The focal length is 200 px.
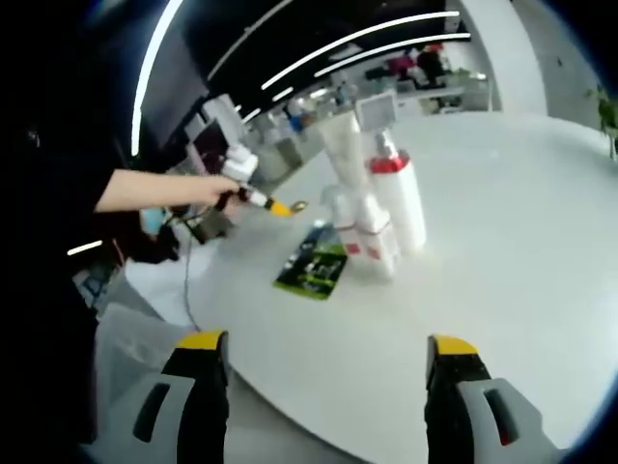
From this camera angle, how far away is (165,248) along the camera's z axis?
1.745ft

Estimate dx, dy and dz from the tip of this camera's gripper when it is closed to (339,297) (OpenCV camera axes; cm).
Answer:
(1.1, 1.4, 12.2)

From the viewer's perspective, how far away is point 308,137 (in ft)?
8.824

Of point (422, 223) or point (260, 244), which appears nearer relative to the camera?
point (422, 223)

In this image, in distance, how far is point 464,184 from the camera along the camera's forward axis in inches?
11.65

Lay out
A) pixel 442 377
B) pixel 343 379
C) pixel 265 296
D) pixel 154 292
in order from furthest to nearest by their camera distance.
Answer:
pixel 154 292, pixel 265 296, pixel 343 379, pixel 442 377

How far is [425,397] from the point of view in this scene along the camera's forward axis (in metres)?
0.119

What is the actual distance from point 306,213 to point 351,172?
0.852 feet

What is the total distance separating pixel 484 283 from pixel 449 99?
2627 millimetres

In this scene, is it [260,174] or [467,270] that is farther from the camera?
[260,174]

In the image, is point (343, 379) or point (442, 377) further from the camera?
point (343, 379)

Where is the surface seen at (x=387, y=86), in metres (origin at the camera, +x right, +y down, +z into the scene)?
(1.280, -2.999, 2.952)

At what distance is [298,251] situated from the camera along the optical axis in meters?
0.362

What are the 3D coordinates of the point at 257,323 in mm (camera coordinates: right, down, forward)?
(-94, 120, 275)

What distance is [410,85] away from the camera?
8.951 feet

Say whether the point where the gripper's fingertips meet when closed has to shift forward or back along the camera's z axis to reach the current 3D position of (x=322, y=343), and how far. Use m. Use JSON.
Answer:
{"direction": "forward", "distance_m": 0.081}

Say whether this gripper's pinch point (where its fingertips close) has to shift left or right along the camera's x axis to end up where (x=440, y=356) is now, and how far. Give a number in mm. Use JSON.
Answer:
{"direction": "right", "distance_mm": 46}

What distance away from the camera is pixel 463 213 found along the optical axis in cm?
25.2

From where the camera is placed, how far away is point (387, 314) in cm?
20.2

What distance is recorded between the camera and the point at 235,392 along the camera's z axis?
0.659ft

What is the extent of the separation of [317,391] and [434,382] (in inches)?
5.55

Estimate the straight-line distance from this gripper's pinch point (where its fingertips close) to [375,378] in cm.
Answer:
8.5

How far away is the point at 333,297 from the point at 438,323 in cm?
13.3

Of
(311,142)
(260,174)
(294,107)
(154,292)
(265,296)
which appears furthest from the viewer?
(260,174)

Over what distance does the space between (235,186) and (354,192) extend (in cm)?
30.6

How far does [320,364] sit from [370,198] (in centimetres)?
17.6

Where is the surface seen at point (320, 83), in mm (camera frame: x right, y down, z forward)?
(-25, -3322, 3351)
